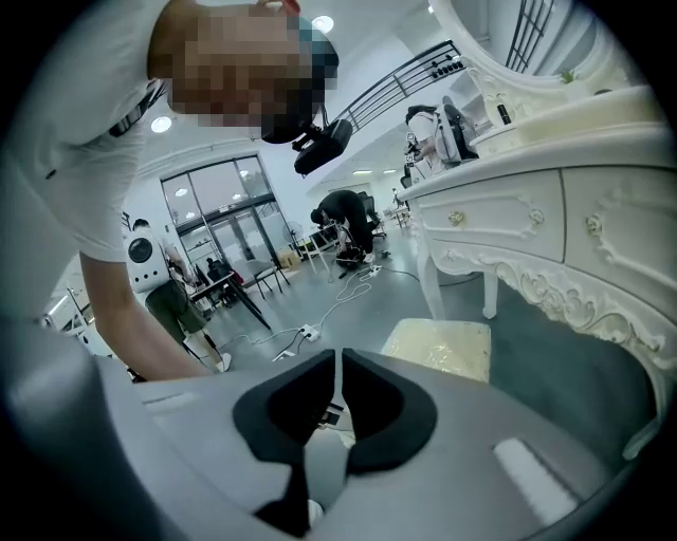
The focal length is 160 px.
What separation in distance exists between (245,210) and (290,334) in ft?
15.85

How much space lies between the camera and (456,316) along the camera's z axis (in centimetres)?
78.6

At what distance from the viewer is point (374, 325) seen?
103.3 centimetres

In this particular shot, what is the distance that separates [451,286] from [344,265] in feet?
5.74

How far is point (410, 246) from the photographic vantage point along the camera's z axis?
2.21m

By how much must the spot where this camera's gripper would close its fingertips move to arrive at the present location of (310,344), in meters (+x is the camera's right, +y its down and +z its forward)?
(-0.192, 0.502, 0.996)

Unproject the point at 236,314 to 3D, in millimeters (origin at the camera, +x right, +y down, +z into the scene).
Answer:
(-1779, 804, 2516)

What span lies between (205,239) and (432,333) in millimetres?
5422

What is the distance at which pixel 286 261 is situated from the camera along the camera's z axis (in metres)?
4.81

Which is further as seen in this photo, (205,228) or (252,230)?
(252,230)

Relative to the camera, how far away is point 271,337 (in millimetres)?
1398

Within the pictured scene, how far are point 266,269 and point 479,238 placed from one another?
9.102 ft

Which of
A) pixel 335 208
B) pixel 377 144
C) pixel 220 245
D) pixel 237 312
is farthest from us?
pixel 220 245

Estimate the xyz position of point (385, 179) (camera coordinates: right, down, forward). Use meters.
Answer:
(1.949, -3.672, 5.994)

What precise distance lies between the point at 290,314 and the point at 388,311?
109.4 cm

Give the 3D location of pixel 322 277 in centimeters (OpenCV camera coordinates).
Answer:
(-25.2, 14.0, 256.5)

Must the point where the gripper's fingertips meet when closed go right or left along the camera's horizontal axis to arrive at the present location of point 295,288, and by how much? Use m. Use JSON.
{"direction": "left", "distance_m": 0.667}

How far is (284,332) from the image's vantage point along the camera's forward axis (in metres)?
1.40

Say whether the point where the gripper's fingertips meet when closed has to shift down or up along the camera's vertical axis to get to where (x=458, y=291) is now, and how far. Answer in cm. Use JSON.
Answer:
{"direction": "down", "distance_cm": 10.2}

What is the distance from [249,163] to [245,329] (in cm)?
560.6

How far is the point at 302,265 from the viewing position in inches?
164.56

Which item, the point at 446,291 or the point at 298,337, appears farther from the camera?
the point at 298,337

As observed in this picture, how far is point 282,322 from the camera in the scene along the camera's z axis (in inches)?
62.93

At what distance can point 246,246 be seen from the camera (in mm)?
4646

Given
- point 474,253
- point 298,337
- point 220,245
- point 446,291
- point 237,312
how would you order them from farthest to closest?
1. point 220,245
2. point 237,312
3. point 298,337
4. point 446,291
5. point 474,253

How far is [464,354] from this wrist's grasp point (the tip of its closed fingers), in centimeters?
32.3

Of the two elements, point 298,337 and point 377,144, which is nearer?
point 298,337
